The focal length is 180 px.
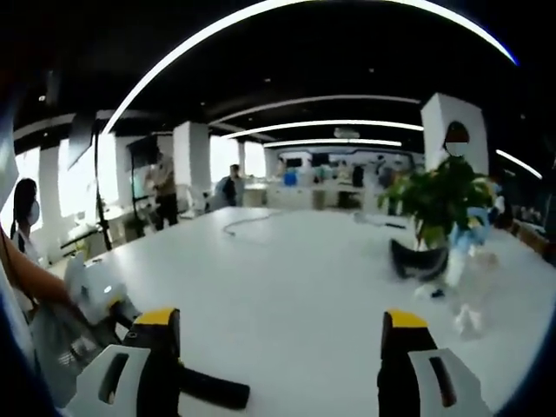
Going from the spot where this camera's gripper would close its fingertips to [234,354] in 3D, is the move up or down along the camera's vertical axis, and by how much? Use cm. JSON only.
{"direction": "down", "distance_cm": 14.3}

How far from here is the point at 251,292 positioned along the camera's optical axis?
39.0cm

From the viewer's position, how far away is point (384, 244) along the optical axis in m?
0.59

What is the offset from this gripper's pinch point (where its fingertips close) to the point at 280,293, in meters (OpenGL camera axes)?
(-0.009, -0.093, -0.255)

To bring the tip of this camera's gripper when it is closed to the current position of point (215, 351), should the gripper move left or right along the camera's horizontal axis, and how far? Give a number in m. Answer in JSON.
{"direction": "left", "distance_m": 0.111}

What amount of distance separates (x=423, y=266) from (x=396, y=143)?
20.264 ft

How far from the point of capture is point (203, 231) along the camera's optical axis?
2.768 feet

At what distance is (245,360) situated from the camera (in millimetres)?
215

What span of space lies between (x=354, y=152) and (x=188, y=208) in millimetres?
4962

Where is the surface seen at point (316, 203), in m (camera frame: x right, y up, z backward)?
(0.641, 0.365, -3.075)

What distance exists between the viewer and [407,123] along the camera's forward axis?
342.5 cm

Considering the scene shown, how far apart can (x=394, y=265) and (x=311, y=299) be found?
0.735 feet

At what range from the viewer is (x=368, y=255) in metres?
0.52

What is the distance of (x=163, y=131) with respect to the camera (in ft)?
12.53

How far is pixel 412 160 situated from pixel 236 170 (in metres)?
5.47

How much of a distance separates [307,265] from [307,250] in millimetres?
97

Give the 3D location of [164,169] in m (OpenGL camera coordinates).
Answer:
(-1.686, 0.818, -2.248)

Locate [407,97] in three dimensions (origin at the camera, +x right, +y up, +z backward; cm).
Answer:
(249.9, 249.3, -227.2)

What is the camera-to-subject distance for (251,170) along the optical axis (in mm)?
5439

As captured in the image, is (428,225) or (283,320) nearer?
(283,320)

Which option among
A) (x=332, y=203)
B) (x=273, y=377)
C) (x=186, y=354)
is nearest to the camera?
(x=273, y=377)

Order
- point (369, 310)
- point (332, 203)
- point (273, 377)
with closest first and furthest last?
point (273, 377) < point (369, 310) < point (332, 203)

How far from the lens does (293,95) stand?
306.5 cm

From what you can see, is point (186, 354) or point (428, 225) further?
point (428, 225)

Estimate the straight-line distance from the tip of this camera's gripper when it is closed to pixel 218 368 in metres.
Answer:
0.19

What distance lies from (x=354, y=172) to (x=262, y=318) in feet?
11.34

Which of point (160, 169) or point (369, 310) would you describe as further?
point (160, 169)
